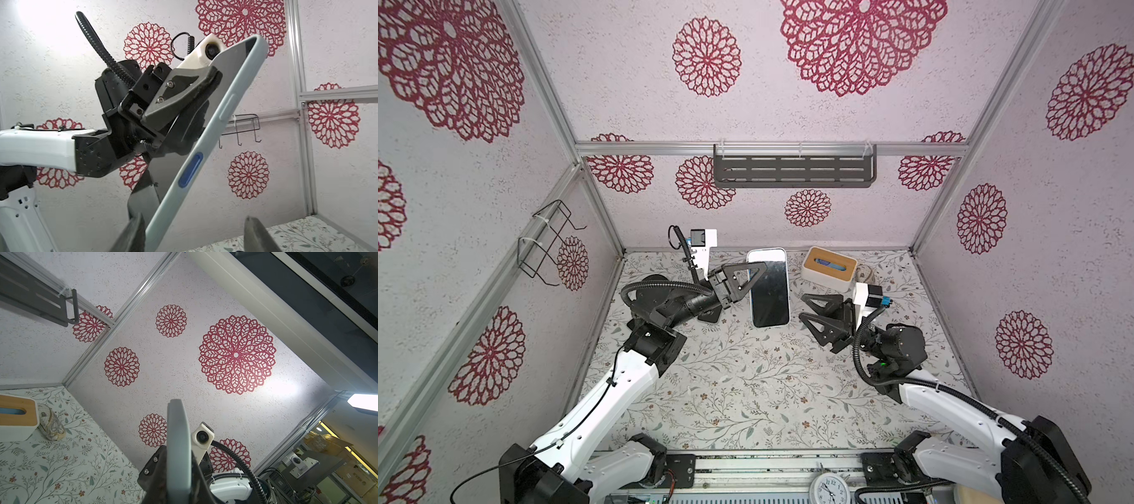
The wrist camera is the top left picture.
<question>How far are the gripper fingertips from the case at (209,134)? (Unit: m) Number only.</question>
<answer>0.050</answer>
